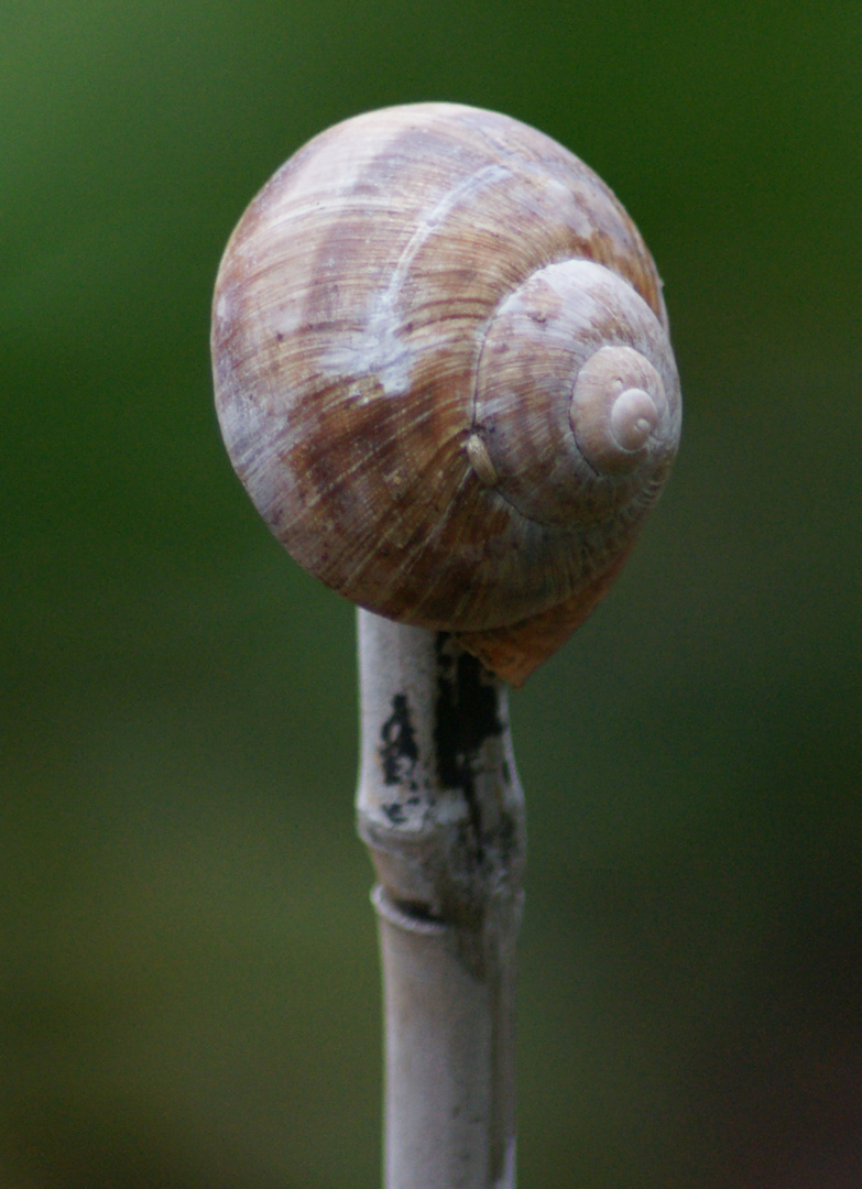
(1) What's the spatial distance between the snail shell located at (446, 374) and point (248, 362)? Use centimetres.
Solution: Close to 1.4 centimetres.
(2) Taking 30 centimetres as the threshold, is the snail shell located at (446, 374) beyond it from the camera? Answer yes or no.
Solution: no
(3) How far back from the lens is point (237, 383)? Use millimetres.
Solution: The camera is 128 millimetres from point (237, 383).
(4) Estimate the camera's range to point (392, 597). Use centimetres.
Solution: Maybe 12.8 centimetres.
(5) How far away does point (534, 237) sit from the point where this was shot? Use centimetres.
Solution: Approximately 12.7 centimetres.
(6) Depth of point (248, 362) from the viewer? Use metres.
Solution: It's about 0.127 metres away.
